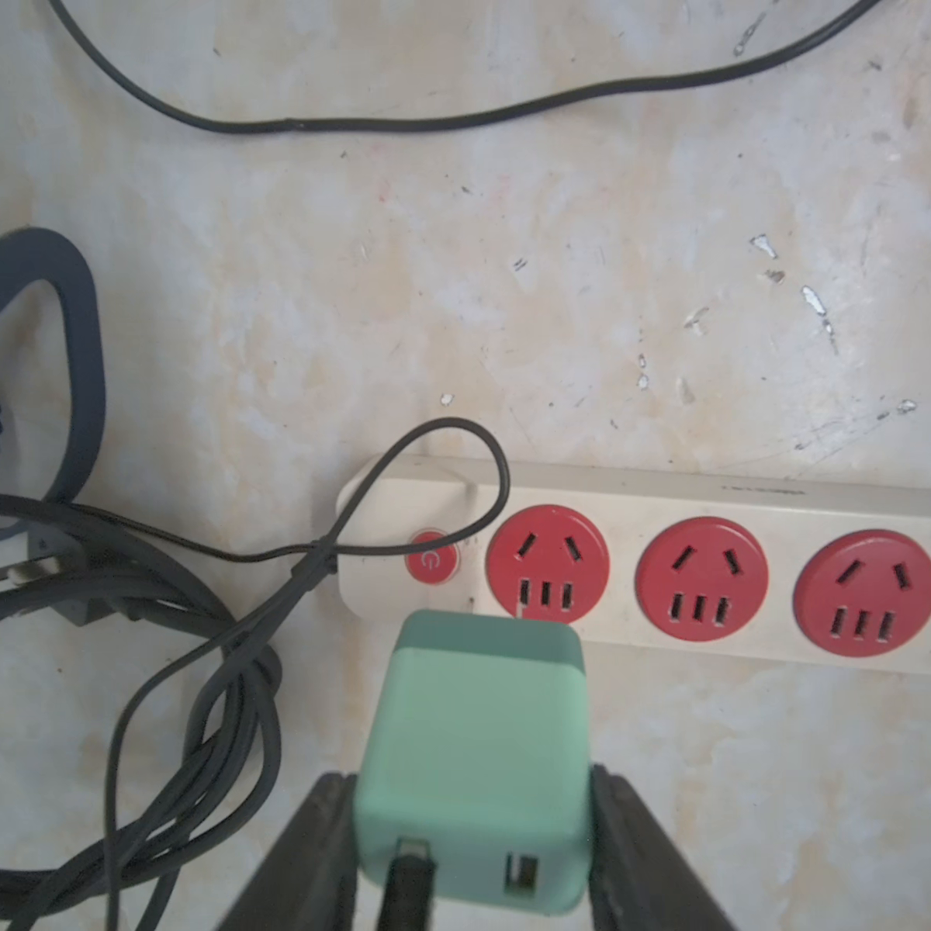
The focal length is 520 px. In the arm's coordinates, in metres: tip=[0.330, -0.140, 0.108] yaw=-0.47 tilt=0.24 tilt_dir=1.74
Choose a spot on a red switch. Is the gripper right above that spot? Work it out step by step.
Red switch: pixel (431, 559)
Where the gripper would land: (455, 785)
Gap right in the image ≈ -0.017 m
Gap up in the image ≈ 0.012 m
Image right, in the arm's axes = (cos(yaw), sin(yaw)) = (cos(-0.47), sin(-0.47)) = (0.892, -0.453)
Image up, in the arm's axes = (-sin(yaw), cos(yaw)) = (0.453, 0.892)
Move = gap right × image right + gap up × image up = -0.017 × (0.892, -0.453) + 0.012 × (0.453, 0.892) = (-0.010, 0.018) m
New position = tip + move = (0.330, -0.140) + (-0.010, 0.018) = (0.320, -0.122) m
Distance to move = √((-0.010)² + 0.018²) = 0.021 m
Lined up (within 0.02 m)? 0.021 ≥ 0.02, so no
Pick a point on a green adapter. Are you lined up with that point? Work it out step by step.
Green adapter: pixel (475, 708)
Where the gripper would land: (455, 785)
Gap right in the image ≈ 0.003 m
Gap up in the image ≈ 0.013 m
Image right, in the arm's axes = (cos(yaw), sin(yaw)) = (cos(-0.47), sin(-0.47)) = (0.892, -0.453)
Image up, in the arm's axes = (-sin(yaw), cos(yaw)) = (0.453, 0.892)
Move = gap right × image right + gap up × image up = 0.003 × (0.892, -0.453) + 0.013 × (0.453, 0.892) = (0.009, 0.010) m
New position = tip + move = (0.330, -0.140) + (0.009, 0.010) = (0.339, -0.130) m
Distance to move = √(0.009² + 0.010²) = 0.013 m
Lined up (within 0.02 m)? 0.013 < 0.02, so yes
